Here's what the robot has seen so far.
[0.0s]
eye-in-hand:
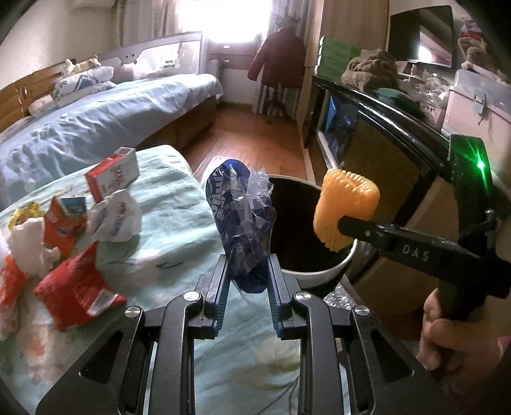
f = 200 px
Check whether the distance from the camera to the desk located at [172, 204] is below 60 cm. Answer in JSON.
{"value": true}
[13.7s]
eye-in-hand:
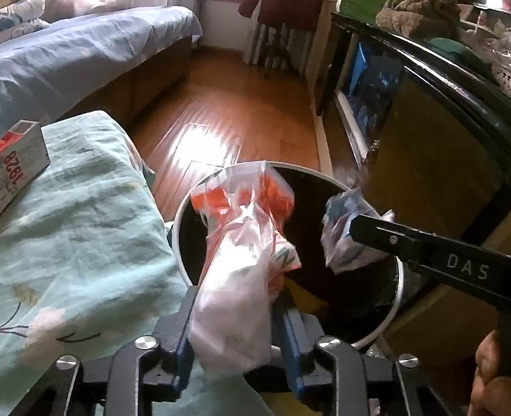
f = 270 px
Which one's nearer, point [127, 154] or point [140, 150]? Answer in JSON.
{"value": "point [127, 154]"}
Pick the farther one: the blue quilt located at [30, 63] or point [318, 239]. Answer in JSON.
{"value": "blue quilt located at [30, 63]"}
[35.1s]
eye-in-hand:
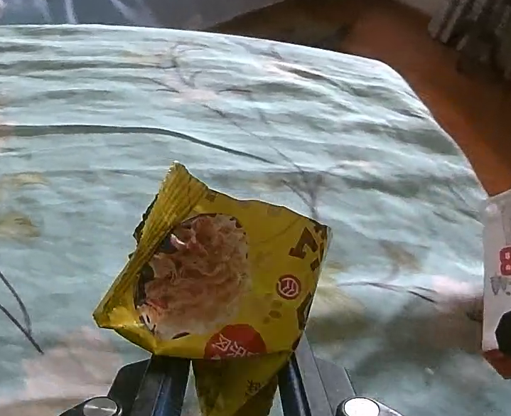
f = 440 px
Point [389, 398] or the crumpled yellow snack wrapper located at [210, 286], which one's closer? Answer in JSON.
{"value": "crumpled yellow snack wrapper located at [210, 286]"}
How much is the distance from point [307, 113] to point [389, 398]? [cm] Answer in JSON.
{"value_cm": 19.2}
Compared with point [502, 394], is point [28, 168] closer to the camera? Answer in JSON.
{"value": false}
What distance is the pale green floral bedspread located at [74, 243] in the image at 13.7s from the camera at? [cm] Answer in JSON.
{"value_cm": 15.4}
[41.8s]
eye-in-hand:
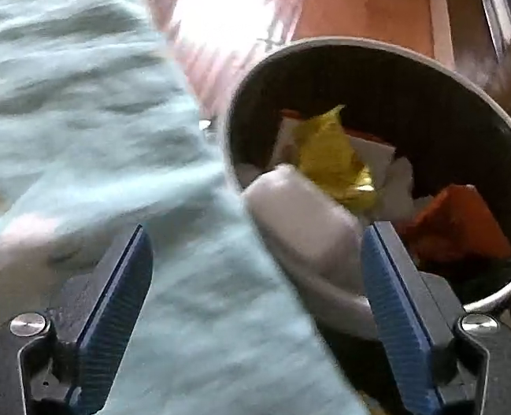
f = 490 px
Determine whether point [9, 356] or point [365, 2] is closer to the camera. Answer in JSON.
{"value": "point [9, 356]"}
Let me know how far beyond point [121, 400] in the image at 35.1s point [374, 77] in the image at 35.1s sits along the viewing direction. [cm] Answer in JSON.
{"value_cm": 27.2}
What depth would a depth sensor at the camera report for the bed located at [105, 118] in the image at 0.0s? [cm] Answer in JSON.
{"value_cm": 50.6}
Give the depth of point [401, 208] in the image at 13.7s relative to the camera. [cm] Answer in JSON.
{"value_cm": 41.8}
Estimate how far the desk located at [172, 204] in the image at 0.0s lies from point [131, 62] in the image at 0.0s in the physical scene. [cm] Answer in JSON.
{"value_cm": 226.7}
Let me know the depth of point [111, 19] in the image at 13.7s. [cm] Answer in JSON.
{"value_cm": 72.4}
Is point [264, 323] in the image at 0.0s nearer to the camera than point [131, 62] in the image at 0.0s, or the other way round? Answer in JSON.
{"value": "point [264, 323] in the image at 0.0s"}
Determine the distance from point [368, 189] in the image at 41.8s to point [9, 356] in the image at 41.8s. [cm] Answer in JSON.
{"value_cm": 23.4}
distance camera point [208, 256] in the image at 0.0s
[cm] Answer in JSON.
{"value_cm": 18.8}
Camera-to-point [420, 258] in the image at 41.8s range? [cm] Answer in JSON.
{"value_cm": 30.4}
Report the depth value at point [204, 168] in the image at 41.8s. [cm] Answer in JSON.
{"value_cm": 21.5}
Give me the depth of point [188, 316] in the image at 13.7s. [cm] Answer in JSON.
{"value_cm": 8.7}
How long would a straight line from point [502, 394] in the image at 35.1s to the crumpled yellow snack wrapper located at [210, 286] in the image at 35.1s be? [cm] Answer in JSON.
{"value_cm": 16.2}
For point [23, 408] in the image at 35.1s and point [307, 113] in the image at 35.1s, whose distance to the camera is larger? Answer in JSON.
{"value": "point [307, 113] in the image at 35.1s"}
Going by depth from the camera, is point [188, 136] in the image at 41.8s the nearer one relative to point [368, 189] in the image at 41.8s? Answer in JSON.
{"value": true}
